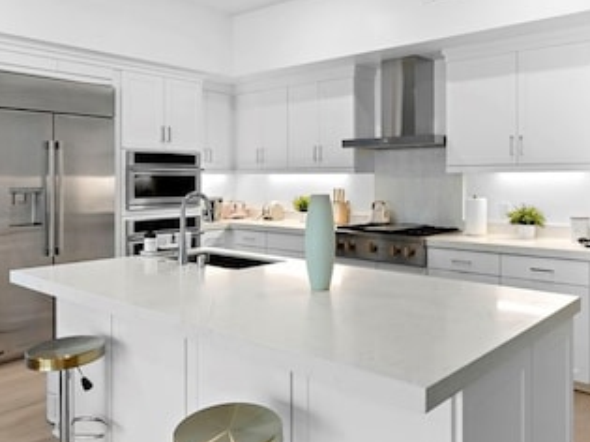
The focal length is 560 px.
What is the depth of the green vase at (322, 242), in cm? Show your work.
Edges: (320, 194), (320, 291)
Physical size ≈ 36.5 cm
Size in pixels = 291 − 194 = 97 px
Depth = focal length × physical size / size in pixels = 560 × 36.5 / 97 = 210.7 cm
